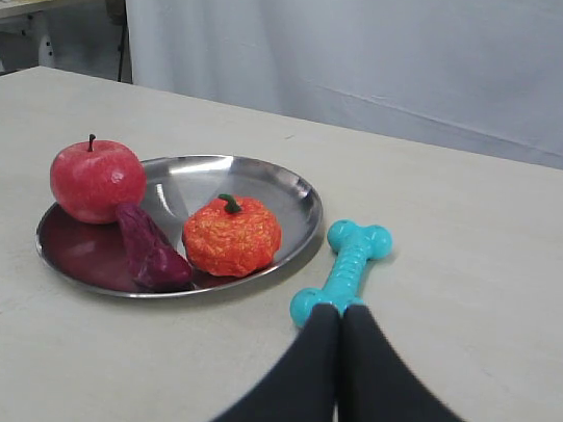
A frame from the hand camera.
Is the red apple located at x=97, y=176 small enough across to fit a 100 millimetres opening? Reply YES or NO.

YES

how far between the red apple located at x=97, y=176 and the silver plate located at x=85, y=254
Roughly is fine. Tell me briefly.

Roughly 70 millimetres in a straight line.

